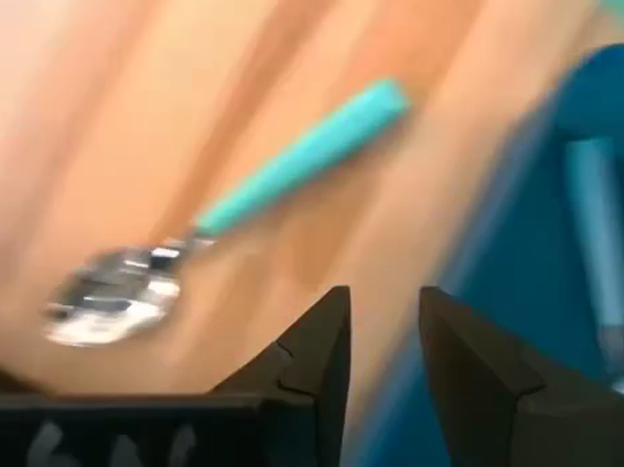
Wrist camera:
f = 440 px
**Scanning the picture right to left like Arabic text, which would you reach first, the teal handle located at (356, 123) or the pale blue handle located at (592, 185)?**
the pale blue handle

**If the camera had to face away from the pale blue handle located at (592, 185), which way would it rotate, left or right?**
left

